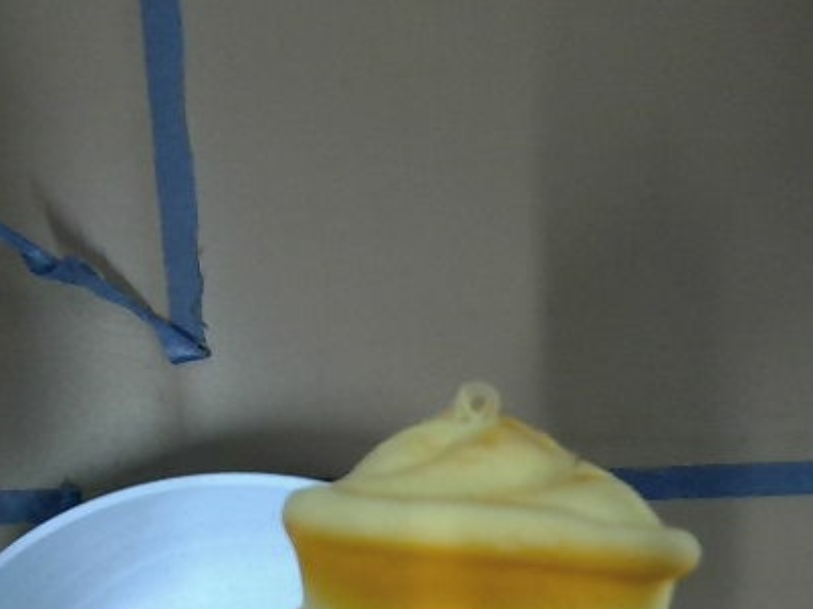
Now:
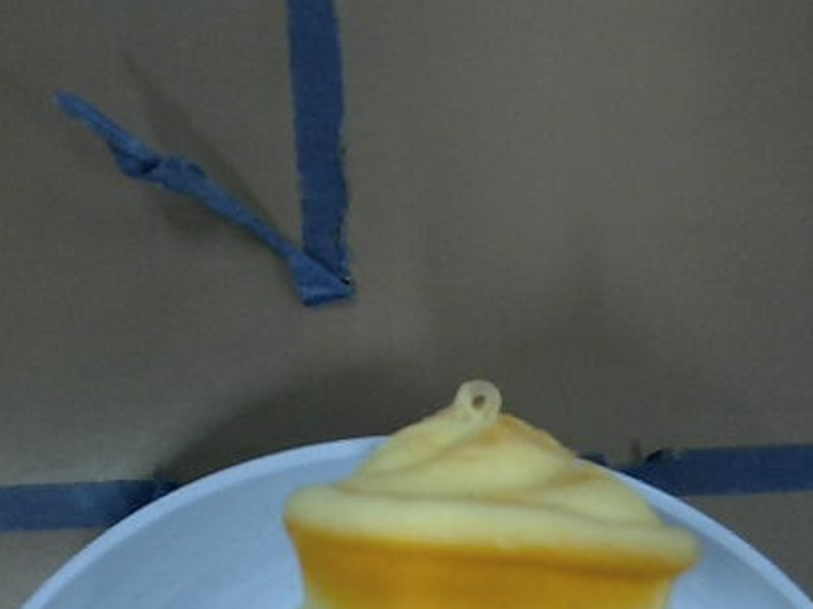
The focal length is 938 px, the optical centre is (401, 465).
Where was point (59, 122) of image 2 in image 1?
out of view
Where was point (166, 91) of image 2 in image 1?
[64, 205]
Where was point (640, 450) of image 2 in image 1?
hidden
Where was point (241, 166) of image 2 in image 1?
[122, 261]
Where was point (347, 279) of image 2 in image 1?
[204, 345]
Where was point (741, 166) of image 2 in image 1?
[493, 270]
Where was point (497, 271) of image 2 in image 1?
[315, 342]
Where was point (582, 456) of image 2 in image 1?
hidden
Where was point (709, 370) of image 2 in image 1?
hidden
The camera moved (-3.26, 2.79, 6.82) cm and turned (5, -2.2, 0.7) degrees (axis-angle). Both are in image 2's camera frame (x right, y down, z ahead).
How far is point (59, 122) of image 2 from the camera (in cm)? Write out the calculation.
Match in image 1: out of view, so can't triangulate
Depth by eye ≈ 18.5 cm
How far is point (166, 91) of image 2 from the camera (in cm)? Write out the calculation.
Match in image 1: (64, 205)
Lens distortion: small
Corrected for the turn = (64, 205) rotated by (-5, 2.2, -0.7) degrees = (108, 298)
Shift in y = 298 - 91 = 207 px
Pixels from centre = 298 - 465 = -167 px
Depth = (focal length · move down - pixels from centre · move ahead) / shift = (938 · 2.79 - (-167) · 6.82) / 207 = (2617.02 - (-1138.94)) / 207 = 3755.96 / 207 = 18.1 cm
